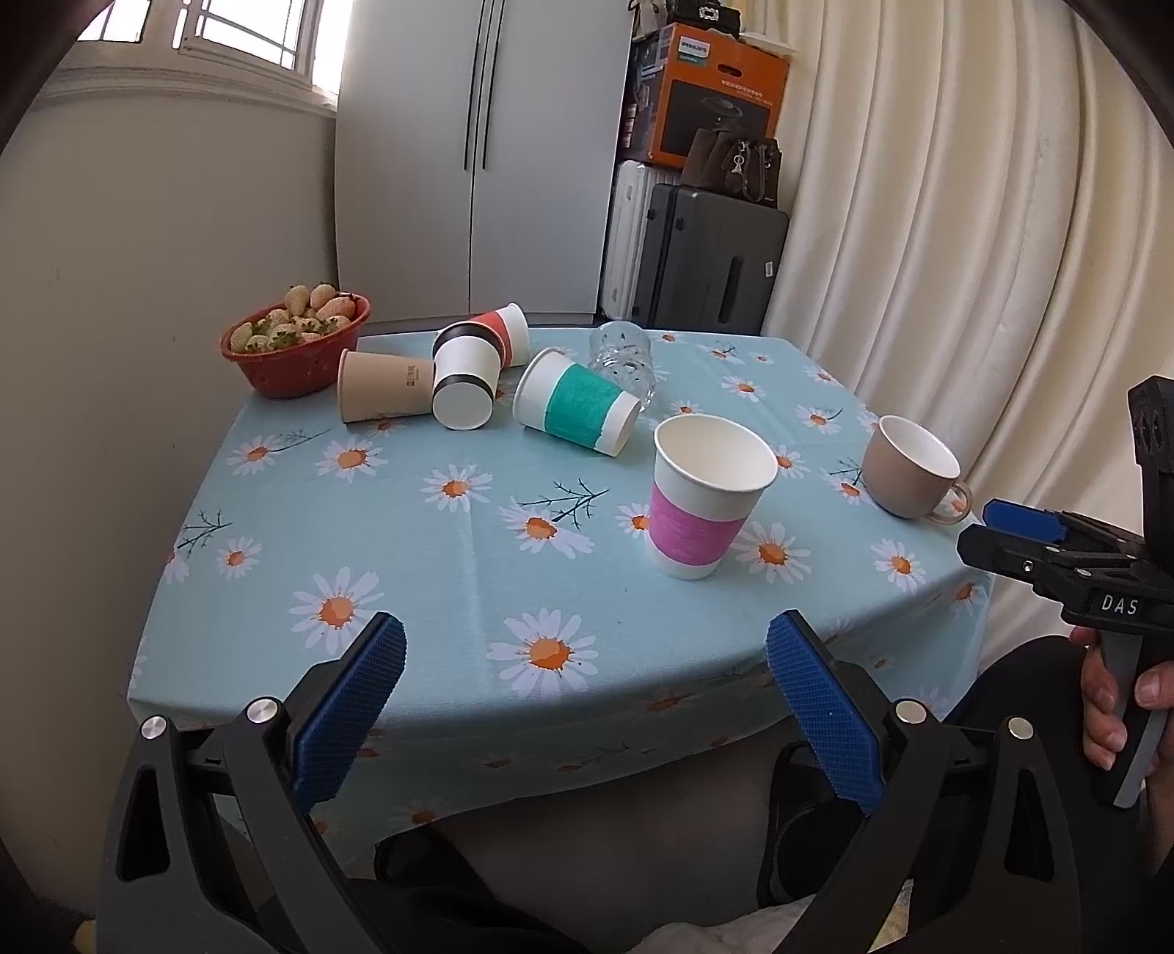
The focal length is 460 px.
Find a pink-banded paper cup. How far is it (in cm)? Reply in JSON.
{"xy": [708, 495], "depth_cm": 24.0}
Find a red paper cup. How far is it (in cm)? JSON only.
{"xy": [507, 330], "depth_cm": 45.3}
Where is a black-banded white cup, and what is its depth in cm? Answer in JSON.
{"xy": [461, 386], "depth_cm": 36.7}
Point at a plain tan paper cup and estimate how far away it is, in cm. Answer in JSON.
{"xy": [382, 386], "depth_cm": 36.6}
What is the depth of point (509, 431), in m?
0.408
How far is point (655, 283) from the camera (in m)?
1.342
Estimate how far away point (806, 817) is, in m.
0.448
